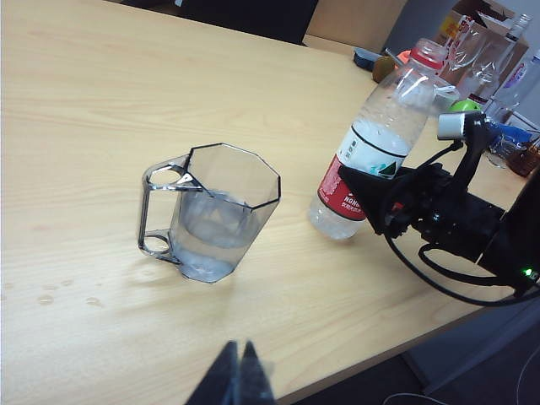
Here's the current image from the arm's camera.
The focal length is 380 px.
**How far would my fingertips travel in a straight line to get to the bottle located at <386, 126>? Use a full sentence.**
The gap between the jaw tips and the bottle located at <386, 126> is about 33.1cm.

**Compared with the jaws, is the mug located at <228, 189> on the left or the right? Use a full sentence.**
For alignment with the mug located at <228, 189>, the direction of travel is left.

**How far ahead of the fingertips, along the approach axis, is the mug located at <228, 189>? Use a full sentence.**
Ignoring sideways offset, the mug located at <228, 189> is ahead of the fingertips along the gripper's pointing direction by 24.2cm.

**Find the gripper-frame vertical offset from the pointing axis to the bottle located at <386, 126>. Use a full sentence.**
The gripper's vertical error to the bottle located at <386, 126>, expressed in its own frame, is 3.9cm down.

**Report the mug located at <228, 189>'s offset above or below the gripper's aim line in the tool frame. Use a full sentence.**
The gripper's vertical error to the mug located at <228, 189>, expressed in its own frame, is 7.6cm down.

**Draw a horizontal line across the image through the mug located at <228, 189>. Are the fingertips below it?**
Yes.

